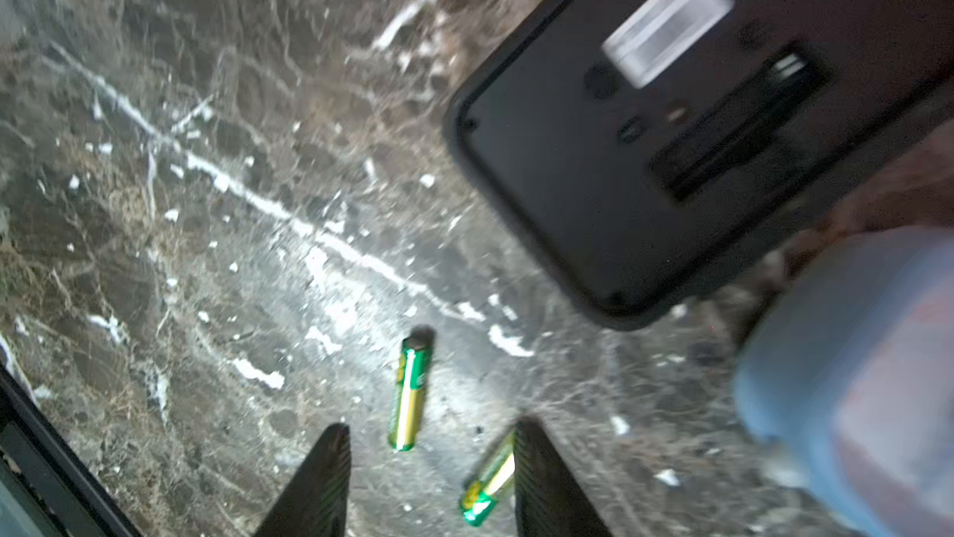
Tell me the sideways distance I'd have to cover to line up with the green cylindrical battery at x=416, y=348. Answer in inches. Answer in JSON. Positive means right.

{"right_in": -0.3}

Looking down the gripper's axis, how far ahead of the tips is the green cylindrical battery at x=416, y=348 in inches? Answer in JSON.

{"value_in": 3.1}

